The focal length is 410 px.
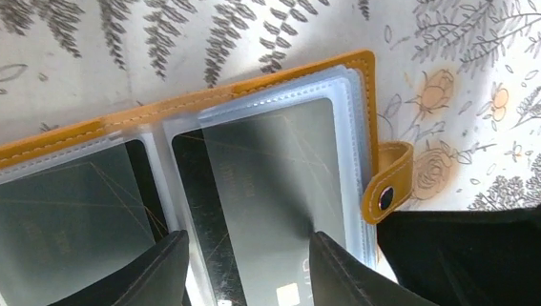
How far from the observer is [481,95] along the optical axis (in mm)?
201

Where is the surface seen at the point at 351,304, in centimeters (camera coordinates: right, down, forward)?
(1.7, 3.1, 8.3)

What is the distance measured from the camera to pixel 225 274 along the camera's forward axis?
5.83 inches

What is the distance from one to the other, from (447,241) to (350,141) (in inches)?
1.93

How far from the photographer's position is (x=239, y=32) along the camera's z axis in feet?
0.458

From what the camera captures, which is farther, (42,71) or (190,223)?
(190,223)

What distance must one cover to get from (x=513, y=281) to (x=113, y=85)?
136 millimetres

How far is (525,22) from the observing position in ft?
0.656

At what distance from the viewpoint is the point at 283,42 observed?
0.484 ft

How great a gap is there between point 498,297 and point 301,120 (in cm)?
8.4

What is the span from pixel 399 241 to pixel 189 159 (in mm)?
91

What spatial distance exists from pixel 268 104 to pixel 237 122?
0.039 feet

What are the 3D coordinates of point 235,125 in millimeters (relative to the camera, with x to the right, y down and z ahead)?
(-12, -9, 133)

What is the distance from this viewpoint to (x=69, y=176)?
0.120 m

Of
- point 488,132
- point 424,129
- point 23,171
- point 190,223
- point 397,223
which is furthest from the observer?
point 488,132

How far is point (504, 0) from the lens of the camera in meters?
0.190

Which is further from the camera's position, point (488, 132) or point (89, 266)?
point (488, 132)

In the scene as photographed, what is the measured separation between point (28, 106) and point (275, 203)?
0.275 ft

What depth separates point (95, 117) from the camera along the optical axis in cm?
12.6

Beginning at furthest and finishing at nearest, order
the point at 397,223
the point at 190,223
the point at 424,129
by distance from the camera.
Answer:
the point at 424,129 → the point at 397,223 → the point at 190,223

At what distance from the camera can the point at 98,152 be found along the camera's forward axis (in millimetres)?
122

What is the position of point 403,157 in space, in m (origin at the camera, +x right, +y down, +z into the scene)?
(0.052, 0.002, 0.163)
